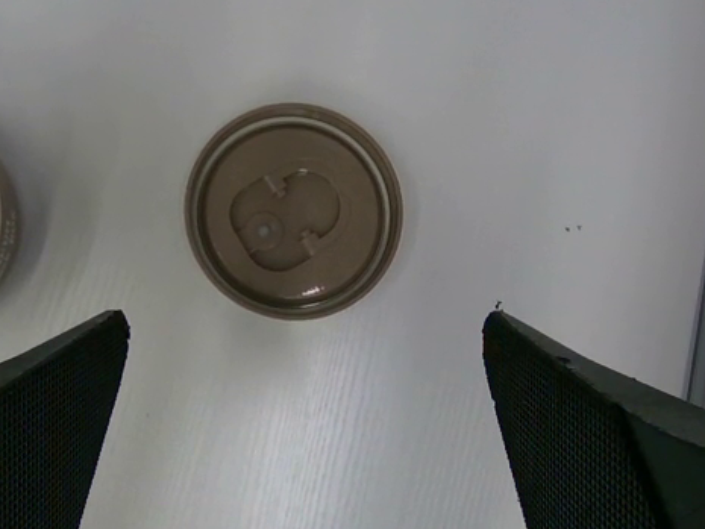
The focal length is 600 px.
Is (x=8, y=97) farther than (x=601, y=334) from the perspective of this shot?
No

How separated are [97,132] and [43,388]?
0.245 m

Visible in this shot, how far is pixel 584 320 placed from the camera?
0.366m

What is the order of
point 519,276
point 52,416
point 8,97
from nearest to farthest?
point 52,416, point 8,97, point 519,276

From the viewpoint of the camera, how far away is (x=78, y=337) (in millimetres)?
118

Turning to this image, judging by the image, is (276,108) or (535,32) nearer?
(276,108)

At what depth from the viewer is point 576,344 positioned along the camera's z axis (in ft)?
1.196

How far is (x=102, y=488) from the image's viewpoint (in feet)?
0.987

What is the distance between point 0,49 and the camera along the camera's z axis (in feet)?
0.993

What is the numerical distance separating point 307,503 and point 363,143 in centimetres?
20.0

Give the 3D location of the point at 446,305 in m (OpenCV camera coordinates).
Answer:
(0.054, 0.023, 0.348)

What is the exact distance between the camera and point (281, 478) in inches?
12.65

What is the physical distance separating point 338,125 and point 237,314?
119 mm

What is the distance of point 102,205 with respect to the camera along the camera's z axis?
310 millimetres

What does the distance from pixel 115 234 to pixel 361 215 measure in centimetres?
13.4

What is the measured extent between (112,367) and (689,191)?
37.6 cm

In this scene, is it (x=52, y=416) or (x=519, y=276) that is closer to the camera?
(x=52, y=416)

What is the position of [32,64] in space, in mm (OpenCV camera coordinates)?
(-173, -108, 306)

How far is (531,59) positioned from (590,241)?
11.8 cm

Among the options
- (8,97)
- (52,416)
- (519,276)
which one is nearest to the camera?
(52,416)

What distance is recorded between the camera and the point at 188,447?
0.312 meters

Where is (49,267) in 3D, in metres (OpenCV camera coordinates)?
(-0.159, 0.002, 0.302)

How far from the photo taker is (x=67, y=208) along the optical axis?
30.6cm
